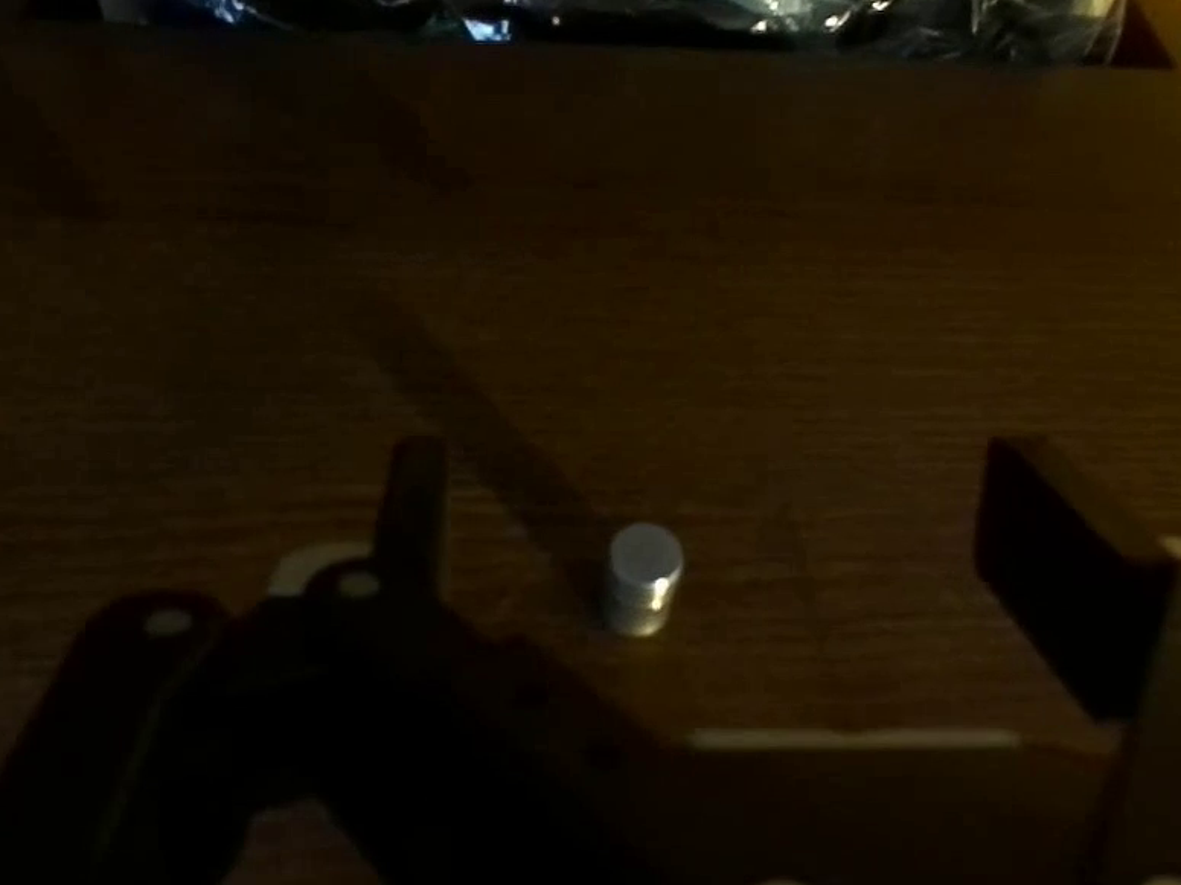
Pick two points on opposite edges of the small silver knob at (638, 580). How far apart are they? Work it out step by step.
Actual size: about 1.2 cm
Edge pixels: (603, 576), (678, 585)
Apparent size = sqrt((678 - 603)^2 + (585 - 576)^2) = 76 px
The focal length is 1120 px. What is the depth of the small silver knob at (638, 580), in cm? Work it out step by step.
Depth = focal length * actual size / apparent size = 1120 * 1.2 / 76 = 17.7 cm
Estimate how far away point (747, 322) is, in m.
0.233
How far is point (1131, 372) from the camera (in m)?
0.227
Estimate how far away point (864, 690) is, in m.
0.179
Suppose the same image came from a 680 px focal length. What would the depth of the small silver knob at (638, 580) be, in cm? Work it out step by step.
Depth = focal length * actual size / apparent size = 680 * 1.2 / 76 = 10.7 cm
